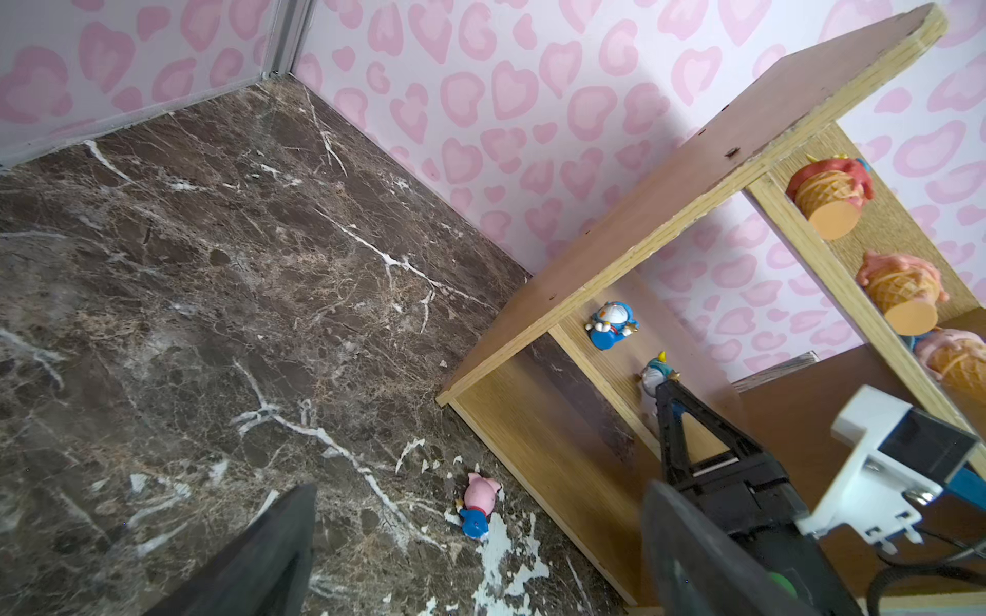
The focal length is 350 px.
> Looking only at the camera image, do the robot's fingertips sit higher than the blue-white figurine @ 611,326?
no
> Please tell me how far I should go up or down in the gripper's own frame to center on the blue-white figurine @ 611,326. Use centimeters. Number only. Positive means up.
-5.8
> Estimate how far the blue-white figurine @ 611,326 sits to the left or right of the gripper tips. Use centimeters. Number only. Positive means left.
-11.0
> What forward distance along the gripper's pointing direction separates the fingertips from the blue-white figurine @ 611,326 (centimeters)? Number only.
19.2
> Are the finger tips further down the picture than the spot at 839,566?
no
